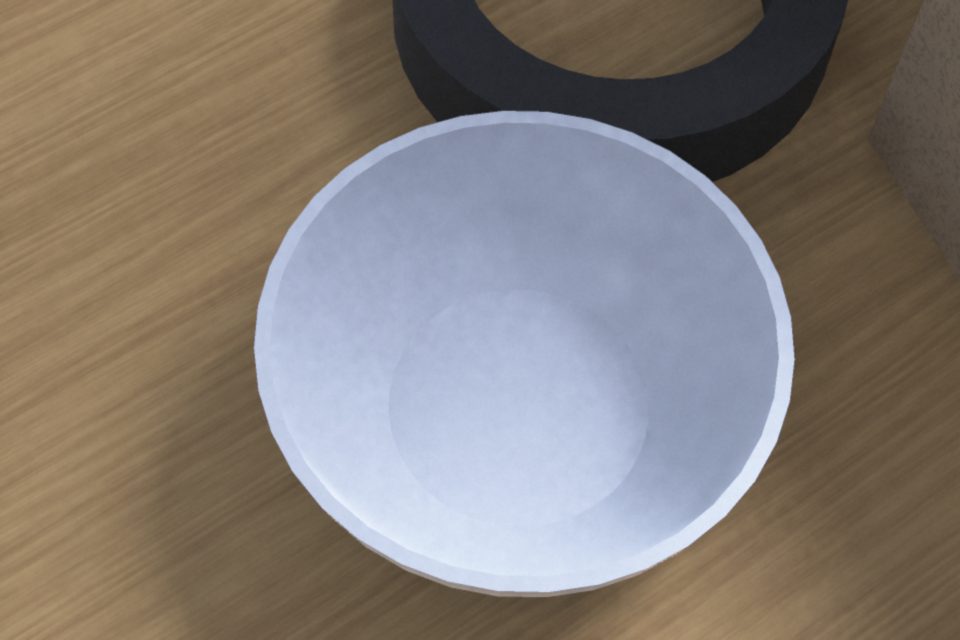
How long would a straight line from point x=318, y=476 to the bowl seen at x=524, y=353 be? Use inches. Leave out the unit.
2.5
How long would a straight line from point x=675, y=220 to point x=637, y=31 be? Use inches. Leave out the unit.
2.9
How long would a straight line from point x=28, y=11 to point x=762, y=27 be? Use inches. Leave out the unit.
7.1
